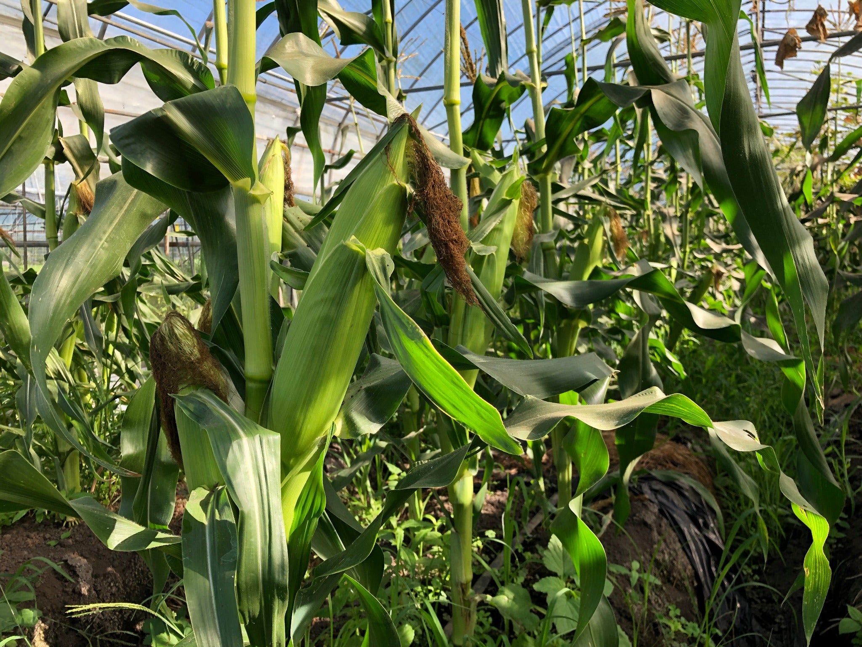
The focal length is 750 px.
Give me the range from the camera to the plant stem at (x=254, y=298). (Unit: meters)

I'd estimate 0.549 m.

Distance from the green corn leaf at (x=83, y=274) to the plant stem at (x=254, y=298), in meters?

It's about 0.119 m.

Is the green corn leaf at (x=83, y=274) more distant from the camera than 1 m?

no

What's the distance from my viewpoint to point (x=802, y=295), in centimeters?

Approximately 50.1 cm.

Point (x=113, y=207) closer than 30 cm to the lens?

no

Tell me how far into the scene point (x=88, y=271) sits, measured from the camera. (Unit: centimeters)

Roughly 53.5 cm from the viewpoint.

